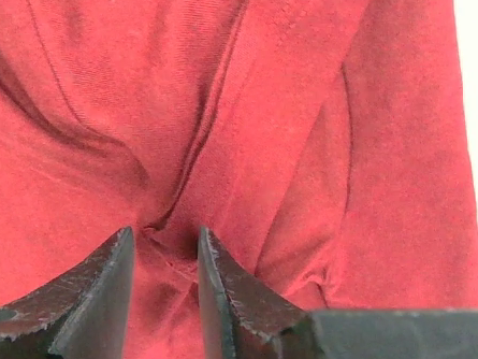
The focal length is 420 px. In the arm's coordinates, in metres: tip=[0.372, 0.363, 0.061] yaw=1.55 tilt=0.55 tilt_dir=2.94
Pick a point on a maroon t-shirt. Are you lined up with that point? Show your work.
Maroon t-shirt: at (45, 90)
Where the gripper would land: (160, 212)
Error right in the image ≈ -0.041 m
Error up in the image ≈ 0.049 m
Image right, in the arm's axes = (cos(yaw), sin(yaw)) = (cos(1.55), sin(1.55)) = (0.021, 1.000)
Image up, in the arm's axes = (-sin(yaw), cos(yaw)) = (-1.000, 0.021)
Move = error right * image right + error up * image up = -0.041 * (0.021, 1.000) + 0.049 * (-1.000, 0.021) = (-0.050, -0.040) m
Target = tip + move = (0.372, 0.363) + (-0.050, -0.040) = (0.322, 0.323) m
Distance to move = sqrt((-0.050)^2 + (-0.040)^2) = 0.064 m
Lined up (within 0.02 m)? 0.064 >= 0.02, so no
